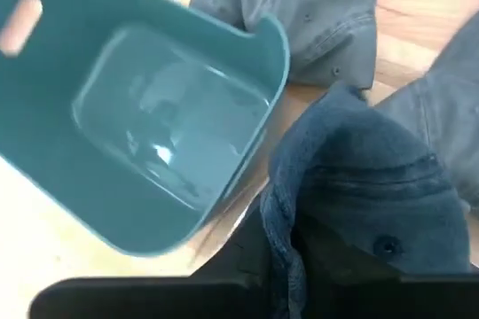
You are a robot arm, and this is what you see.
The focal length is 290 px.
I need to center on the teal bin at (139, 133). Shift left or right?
Left.
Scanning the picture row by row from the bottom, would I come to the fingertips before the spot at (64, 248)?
No.
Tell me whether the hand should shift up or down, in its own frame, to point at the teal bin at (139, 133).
Down.
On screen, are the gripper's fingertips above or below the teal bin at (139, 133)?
Below.
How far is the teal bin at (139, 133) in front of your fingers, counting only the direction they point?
22.1 centimetres.
